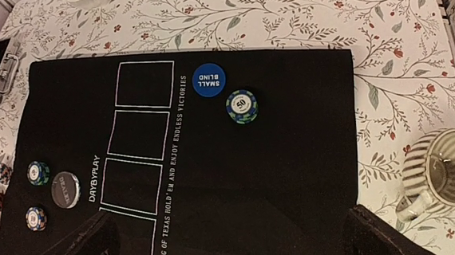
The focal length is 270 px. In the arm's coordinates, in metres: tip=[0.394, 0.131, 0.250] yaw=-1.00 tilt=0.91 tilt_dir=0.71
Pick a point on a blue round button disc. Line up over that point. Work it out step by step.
Blue round button disc: at (208, 79)
Spot straight below the gripper: (267, 214)
Error right in the image ≈ -0.070 m
Error up in the image ≈ 0.187 m
Image right, in the arm's axes = (cos(yaw), sin(yaw)) = (cos(-1.00), sin(-1.00)) = (0.540, -0.841)
Image up, in the arm's axes = (-sin(yaw), cos(yaw)) = (0.841, 0.540)
Move = error right × image right + error up × image up = -0.070 × (0.540, -0.841) + 0.187 × (0.841, 0.540) = (0.119, 0.160) m
New position = tip + move = (0.394, 0.131) + (0.119, 0.160) = (0.513, 0.291) m
Length of the move = √(0.119² + 0.160²) = 0.199 m
Lined up already (within 0.02 m)? 0.199 ≥ 0.02, so no
